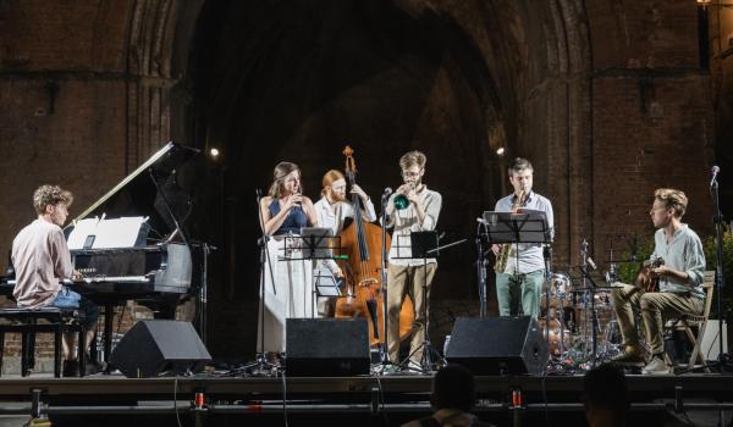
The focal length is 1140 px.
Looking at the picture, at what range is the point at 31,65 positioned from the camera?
15.4m

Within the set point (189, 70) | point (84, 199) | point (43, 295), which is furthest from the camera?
point (189, 70)

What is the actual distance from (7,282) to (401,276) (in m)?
3.68

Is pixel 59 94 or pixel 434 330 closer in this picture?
pixel 59 94

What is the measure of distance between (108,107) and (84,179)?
102 cm

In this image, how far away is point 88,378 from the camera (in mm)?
8547

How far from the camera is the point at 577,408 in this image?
328 inches

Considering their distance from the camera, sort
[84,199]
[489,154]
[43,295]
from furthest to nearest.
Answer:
[489,154] → [84,199] → [43,295]

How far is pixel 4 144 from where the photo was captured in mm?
15273

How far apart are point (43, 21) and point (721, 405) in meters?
10.7

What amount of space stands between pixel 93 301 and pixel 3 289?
0.84 m

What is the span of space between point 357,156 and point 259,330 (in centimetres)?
1692

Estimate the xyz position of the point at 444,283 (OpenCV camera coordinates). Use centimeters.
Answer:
(180, 163, 2648)

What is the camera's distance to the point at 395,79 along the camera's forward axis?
89.6 ft

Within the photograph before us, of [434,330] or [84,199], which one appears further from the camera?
[434,330]

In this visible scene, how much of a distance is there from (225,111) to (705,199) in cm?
1287

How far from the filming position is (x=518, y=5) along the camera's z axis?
17203mm

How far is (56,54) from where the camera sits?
15.4 meters

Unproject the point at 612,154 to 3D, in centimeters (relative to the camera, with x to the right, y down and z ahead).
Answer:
(329, -79, 1527)

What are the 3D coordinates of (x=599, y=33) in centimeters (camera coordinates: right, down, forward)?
(315, -244, 1546)

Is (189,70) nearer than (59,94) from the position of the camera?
No

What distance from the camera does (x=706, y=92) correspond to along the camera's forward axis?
15.3 meters

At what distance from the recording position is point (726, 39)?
2133 centimetres
